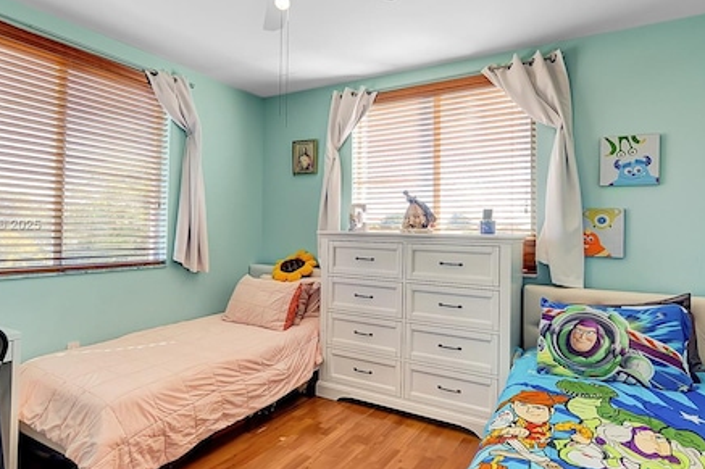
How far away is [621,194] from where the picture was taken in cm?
274

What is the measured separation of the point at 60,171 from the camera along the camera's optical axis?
2722mm

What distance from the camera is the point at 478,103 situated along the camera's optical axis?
3.23 meters

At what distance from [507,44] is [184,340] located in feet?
9.57

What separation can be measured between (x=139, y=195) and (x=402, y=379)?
2.30 meters

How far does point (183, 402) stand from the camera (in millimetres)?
2262

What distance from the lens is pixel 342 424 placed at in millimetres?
2868

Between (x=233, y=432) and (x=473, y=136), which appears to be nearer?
(x=233, y=432)

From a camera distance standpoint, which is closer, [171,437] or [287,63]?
[171,437]

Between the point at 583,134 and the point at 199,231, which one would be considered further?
the point at 199,231

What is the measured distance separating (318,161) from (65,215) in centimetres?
196

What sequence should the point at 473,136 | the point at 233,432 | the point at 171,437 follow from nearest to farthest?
the point at 171,437 < the point at 233,432 < the point at 473,136

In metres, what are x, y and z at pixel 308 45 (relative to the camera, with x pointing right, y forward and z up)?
(-0.30, 3.01, 1.31)

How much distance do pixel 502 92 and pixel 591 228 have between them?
3.66 ft

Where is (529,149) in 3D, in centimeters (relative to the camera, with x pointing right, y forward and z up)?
(124, 305, 60)

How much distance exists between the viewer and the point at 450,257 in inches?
112

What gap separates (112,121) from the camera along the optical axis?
9.83 feet

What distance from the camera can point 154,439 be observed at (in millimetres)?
2094

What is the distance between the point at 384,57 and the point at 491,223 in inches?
56.7

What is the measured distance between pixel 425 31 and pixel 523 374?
2119 millimetres

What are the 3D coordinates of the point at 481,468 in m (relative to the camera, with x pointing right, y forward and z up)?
(0.41, 1.40, -0.74)

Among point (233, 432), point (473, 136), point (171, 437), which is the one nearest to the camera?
point (171, 437)

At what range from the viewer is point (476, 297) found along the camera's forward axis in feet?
9.03
